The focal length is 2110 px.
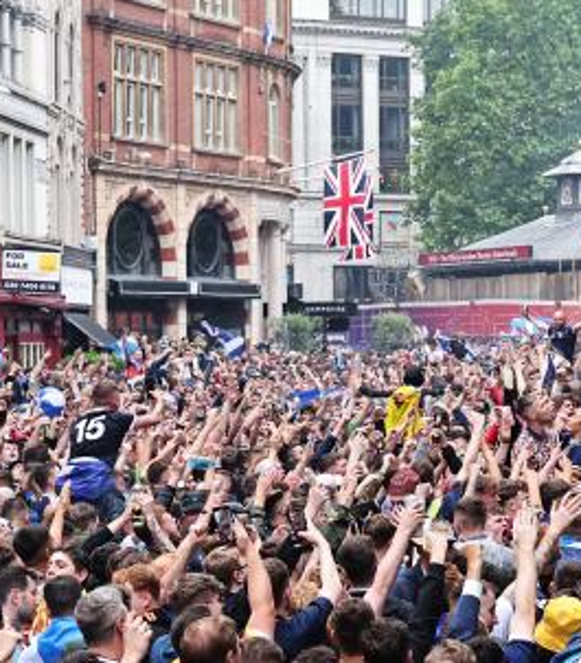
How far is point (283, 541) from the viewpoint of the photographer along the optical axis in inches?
478

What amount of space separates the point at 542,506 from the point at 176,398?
16.7m

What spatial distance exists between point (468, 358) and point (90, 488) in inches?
1492

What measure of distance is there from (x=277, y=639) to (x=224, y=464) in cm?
799

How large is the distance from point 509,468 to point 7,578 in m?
7.09

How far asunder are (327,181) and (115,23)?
1100cm

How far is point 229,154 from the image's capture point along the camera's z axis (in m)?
75.4

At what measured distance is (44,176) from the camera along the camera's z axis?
56217mm

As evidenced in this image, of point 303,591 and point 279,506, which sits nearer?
point 303,591

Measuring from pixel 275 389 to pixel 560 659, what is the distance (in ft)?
90.0

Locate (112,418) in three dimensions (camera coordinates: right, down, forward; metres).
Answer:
(-1.33, 0.65, 15.82)

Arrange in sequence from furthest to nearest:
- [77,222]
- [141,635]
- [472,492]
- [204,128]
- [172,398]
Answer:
[204,128], [77,222], [172,398], [472,492], [141,635]

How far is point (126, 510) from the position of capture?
44.9 feet

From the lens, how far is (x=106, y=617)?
8.74 m

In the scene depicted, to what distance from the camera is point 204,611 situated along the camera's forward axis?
852 cm

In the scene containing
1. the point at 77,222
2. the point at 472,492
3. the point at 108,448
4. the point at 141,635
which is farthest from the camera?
the point at 77,222

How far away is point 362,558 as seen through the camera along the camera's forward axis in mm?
10336

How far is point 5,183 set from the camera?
51.8m

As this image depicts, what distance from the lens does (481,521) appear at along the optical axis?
467 inches

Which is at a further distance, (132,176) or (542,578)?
(132,176)

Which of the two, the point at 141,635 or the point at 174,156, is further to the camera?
the point at 174,156

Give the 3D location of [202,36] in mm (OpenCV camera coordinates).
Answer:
(-3017, -10153, 73674)

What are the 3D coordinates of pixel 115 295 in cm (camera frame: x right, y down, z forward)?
(-570, -116, 6892)
